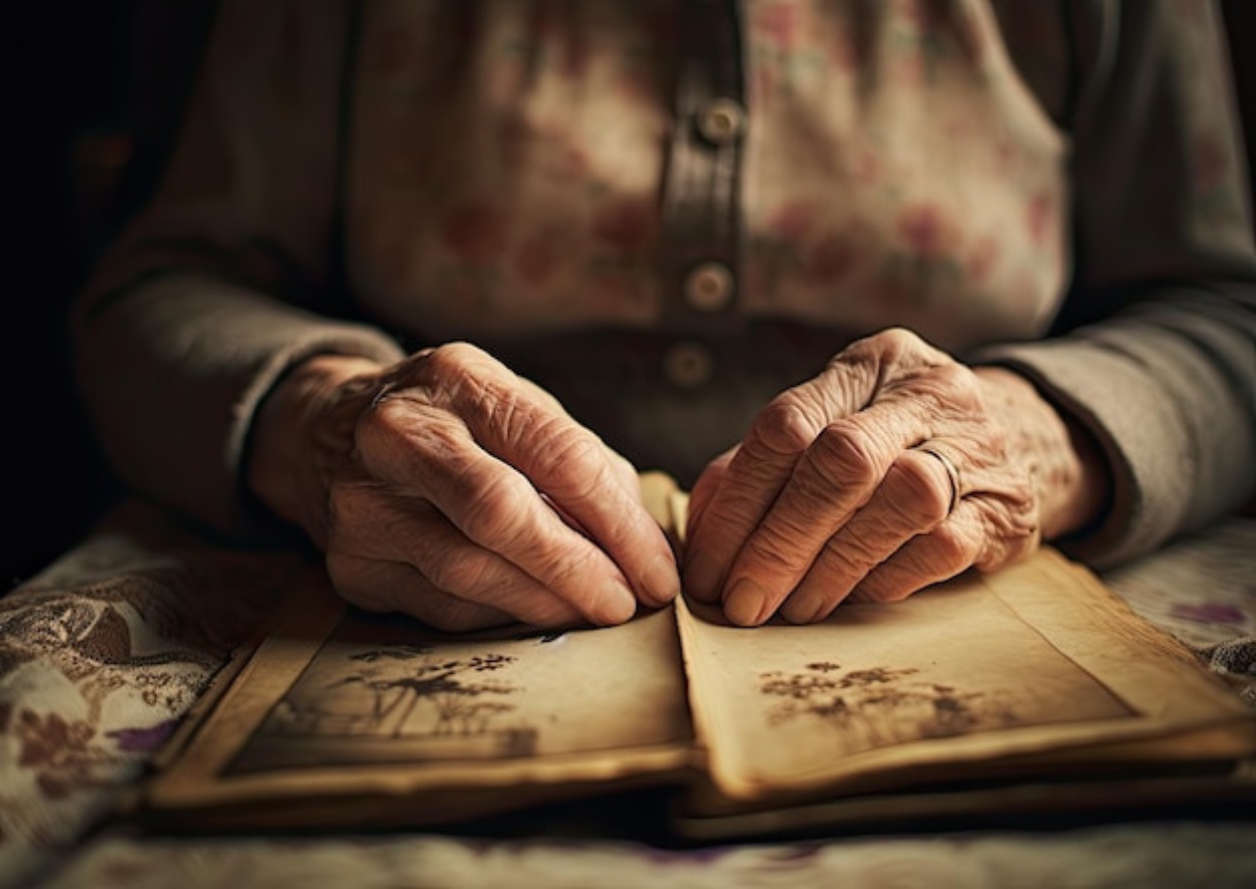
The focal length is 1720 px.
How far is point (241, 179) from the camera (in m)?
0.786
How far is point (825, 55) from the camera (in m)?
0.763
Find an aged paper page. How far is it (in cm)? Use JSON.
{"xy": [438, 713], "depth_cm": 53.3}
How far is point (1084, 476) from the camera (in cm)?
69.4
